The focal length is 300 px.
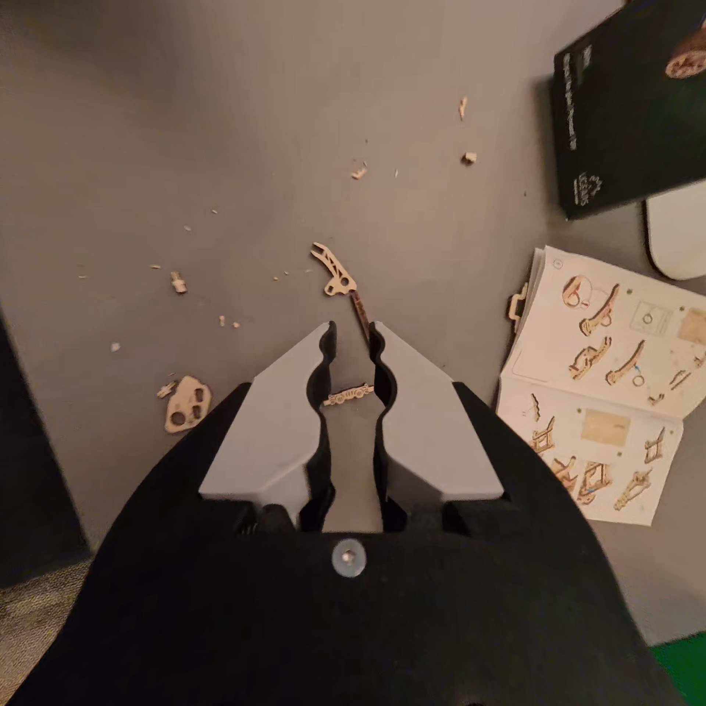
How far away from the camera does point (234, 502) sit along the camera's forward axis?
0.202 ft

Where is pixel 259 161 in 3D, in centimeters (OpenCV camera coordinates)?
(-5.1, -10.5, 16.3)

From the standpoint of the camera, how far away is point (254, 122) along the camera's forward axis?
0.160 meters

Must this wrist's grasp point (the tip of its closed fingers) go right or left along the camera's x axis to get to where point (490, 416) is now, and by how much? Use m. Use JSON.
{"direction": "right", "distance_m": 0.038}

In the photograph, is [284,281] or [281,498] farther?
[284,281]

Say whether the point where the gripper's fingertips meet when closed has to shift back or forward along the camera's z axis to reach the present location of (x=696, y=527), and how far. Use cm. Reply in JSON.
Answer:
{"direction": "forward", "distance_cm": 9.4}

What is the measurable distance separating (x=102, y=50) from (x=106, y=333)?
139 millimetres

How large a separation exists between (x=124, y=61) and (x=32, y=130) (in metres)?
0.056

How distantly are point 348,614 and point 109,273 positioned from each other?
18.7 cm

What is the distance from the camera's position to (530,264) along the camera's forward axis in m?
0.197

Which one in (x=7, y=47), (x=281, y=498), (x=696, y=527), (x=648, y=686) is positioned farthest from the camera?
(x=696, y=527)

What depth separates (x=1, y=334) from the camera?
5.90 inches

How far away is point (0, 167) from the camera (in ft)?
0.469

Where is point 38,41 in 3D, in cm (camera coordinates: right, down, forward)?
(-15.0, -14.8, 14.1)

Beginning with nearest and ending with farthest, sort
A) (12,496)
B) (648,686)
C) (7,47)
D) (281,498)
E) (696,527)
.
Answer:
1. (648,686)
2. (281,498)
3. (7,47)
4. (12,496)
5. (696,527)

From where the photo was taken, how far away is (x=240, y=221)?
0.164 m

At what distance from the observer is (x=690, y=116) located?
0.138 metres

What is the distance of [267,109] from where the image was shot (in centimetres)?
16.1

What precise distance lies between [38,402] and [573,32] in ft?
1.241

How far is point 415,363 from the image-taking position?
0.337 ft

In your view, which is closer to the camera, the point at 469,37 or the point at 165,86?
the point at 165,86

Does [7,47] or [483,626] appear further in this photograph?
[7,47]

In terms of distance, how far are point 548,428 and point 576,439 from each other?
2.5cm

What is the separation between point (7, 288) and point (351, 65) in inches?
8.48

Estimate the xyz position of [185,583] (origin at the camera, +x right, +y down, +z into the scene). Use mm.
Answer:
(-26, 36, 46)

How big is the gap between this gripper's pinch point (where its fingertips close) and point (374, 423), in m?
0.072

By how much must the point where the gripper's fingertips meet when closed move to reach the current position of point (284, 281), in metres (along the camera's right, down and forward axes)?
(-0.040, -0.026, 0.019)
